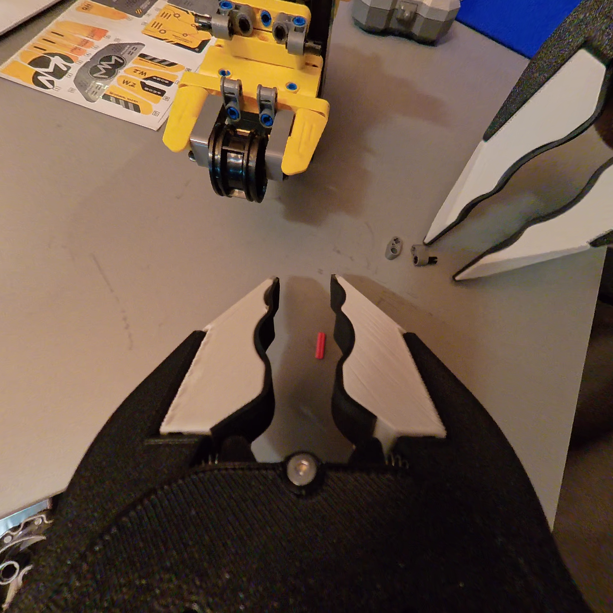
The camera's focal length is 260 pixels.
distance from camera to pixel <134, 133> ... 19.2 cm
pixel <77, 334> depth ... 14.4 cm
nearer to lens (pixel <239, 18> / pixel <357, 245>) ... pixel <239, 18>
measured depth of pixel <175, 453> ... 5.8 cm
